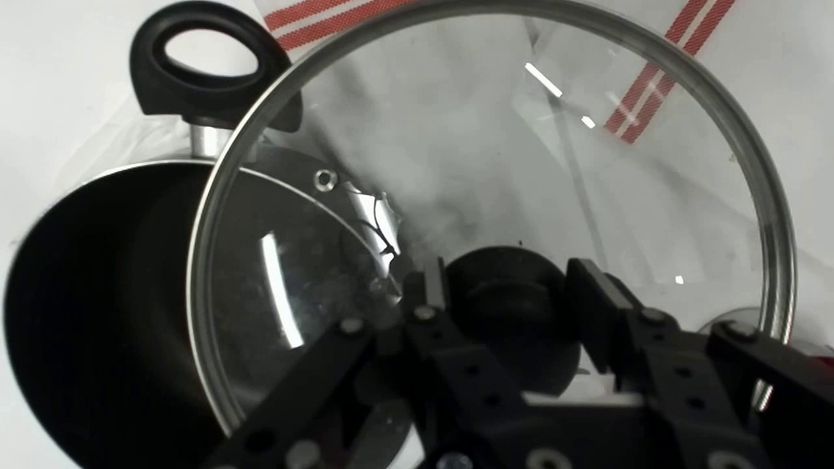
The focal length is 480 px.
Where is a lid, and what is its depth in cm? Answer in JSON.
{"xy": [519, 126], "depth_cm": 32.6}
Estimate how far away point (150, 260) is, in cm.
36.5
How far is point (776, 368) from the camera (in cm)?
10.5
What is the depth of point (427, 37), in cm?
30.9
